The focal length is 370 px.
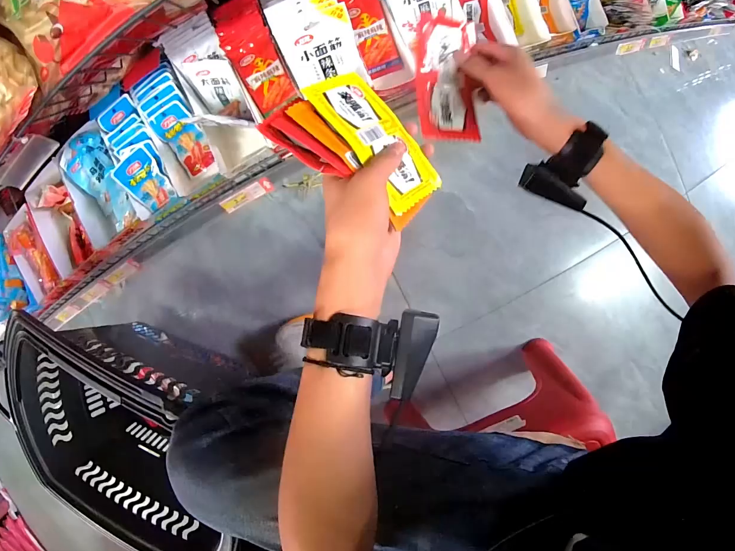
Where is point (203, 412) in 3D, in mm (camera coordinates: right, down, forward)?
(-157, 131, 303)

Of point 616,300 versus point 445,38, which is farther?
point 616,300

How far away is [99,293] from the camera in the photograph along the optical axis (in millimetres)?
608

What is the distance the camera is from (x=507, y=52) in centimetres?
29.6

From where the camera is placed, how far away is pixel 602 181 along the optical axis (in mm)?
302

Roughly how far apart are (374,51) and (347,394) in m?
0.50

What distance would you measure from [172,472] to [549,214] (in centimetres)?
77.9

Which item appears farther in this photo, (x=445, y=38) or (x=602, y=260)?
(x=602, y=260)

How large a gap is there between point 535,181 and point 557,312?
494 millimetres

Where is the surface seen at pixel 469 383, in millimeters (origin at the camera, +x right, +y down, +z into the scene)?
(211, 230, 726)

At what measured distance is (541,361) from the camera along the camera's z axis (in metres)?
0.61

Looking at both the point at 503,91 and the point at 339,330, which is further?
the point at 503,91

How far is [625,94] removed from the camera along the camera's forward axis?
65.6cm

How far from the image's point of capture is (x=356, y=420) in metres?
0.24

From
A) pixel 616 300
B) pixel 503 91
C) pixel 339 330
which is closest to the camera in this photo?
pixel 339 330

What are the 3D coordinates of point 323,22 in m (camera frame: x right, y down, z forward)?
(-0.067, -0.328, 0.392)

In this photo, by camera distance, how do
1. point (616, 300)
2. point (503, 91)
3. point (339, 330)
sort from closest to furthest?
point (339, 330), point (503, 91), point (616, 300)

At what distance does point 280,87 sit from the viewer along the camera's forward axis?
49.7 centimetres

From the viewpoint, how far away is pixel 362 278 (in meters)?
0.26

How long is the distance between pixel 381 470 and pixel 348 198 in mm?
244

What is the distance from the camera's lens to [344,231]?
0.26 m

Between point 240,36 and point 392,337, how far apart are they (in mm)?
452

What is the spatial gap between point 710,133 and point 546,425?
1007 millimetres
